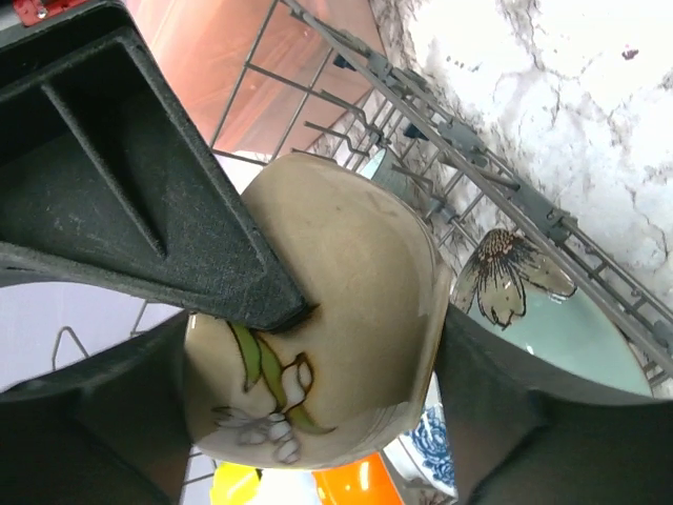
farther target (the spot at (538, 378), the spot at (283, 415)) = spot at (283, 415)
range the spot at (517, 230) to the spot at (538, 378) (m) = 0.27
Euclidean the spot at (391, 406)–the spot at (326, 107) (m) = 0.41
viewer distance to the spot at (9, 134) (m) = 0.10
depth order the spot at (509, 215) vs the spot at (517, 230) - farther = spot at (517, 230)
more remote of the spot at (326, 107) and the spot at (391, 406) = spot at (326, 107)
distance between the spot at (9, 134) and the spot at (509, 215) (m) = 0.17
